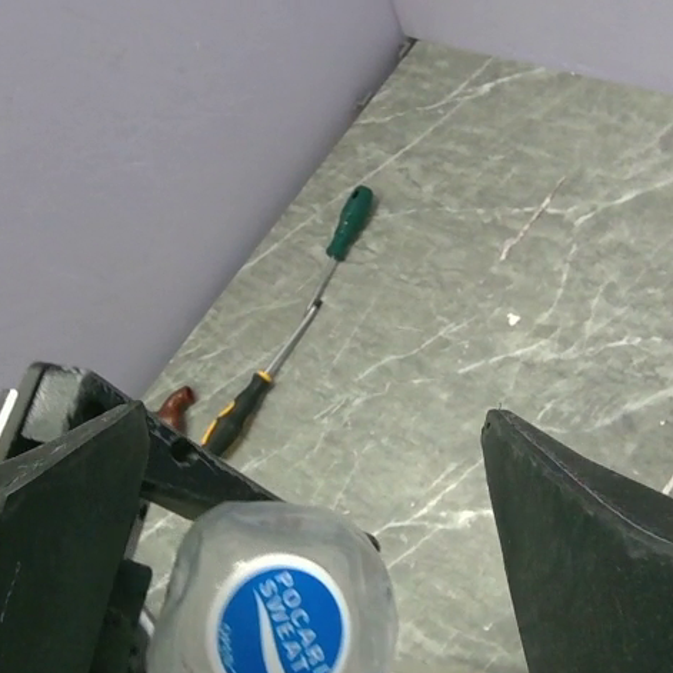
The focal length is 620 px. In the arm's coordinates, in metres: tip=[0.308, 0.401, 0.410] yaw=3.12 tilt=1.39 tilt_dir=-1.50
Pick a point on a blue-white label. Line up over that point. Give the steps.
Blue-white label: pixel (280, 617)
Where the gripper would land: (572, 592)
Error right in the picture ≈ -0.001 m
Error up in the picture ≈ -0.045 m
Picture right, in the arm's axes = (cos(yaw), sin(yaw)) = (cos(3.12), sin(3.12)) = (-1.000, 0.022)
Picture up, in the arm's axes = (-sin(yaw), cos(yaw)) = (-0.022, -1.000)
Move = error right * picture right + error up * picture up = -0.001 * (-1.000, 0.022) + (-0.045) * (-0.022, -1.000) = (0.002, 0.045) m
New position = tip + move = (0.308, 0.401) + (0.002, 0.045) = (0.310, 0.446) m
Distance to move = sqrt(0.002^2 + 0.045^2) = 0.045 m
Already lined up (within 0.02 m)? 0.045 >= 0.02, so no
